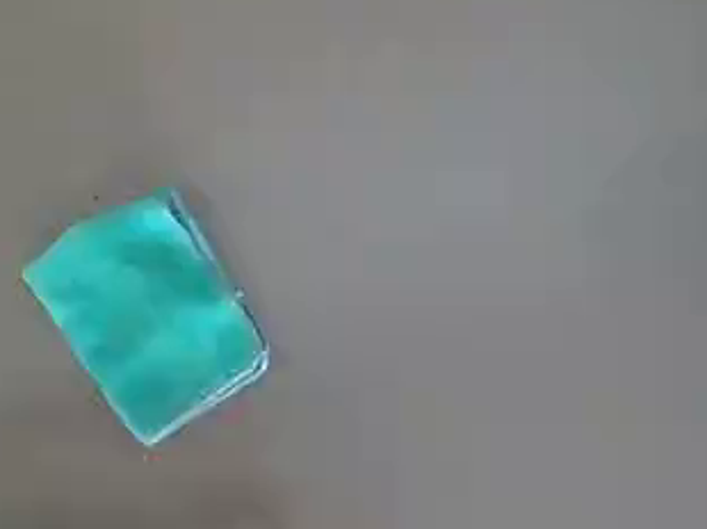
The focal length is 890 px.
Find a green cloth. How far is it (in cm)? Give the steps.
Location: (135, 288)
Opposite edges: (89, 219), (209, 407)
Apparent span = √((209 - 89)² + (407 - 219)²) = 223 px
Actual span ≈ 14.9 cm
Distance from the camera = focal length · actual span / apparent span = 890 · 14.9 / 223 = 59.5 cm
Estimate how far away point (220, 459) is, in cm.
61.8
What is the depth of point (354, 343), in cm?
60.9
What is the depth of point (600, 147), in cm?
59.3
